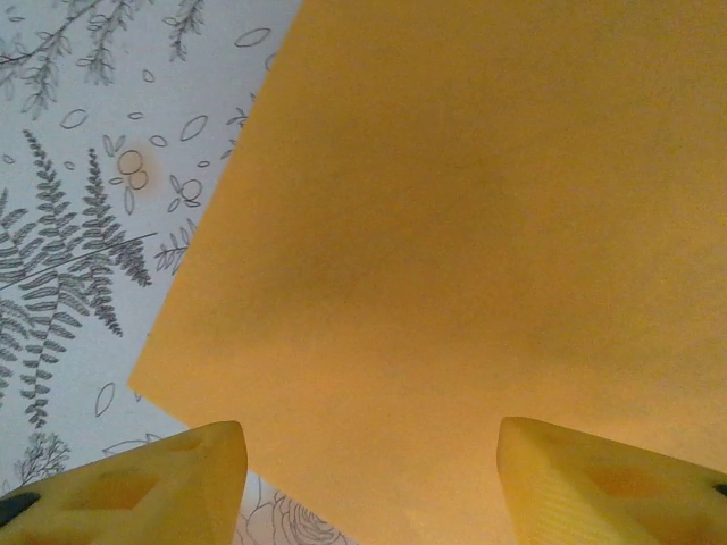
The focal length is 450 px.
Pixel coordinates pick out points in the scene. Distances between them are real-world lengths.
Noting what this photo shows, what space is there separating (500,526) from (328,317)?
0.071m

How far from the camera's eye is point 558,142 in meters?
0.111

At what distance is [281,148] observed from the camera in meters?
0.127

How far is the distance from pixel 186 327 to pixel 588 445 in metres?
0.111

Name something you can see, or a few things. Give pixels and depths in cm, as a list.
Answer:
- sheet (454, 227): 11.6 cm

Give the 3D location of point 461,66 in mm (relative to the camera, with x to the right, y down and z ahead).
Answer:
(25, -54, 116)

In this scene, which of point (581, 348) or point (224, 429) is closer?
point (224, 429)

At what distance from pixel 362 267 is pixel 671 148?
81 mm

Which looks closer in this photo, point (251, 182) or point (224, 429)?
point (224, 429)

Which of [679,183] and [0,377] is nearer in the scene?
[679,183]

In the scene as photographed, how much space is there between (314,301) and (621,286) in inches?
3.12

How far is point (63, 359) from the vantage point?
0.474 ft

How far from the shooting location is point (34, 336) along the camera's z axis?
0.147m

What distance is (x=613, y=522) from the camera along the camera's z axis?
0.179 ft

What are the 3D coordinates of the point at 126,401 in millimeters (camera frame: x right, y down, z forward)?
(-76, 41, 139)

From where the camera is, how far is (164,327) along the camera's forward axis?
13.6 centimetres

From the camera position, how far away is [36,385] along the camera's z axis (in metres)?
0.147

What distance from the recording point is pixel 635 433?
107 millimetres
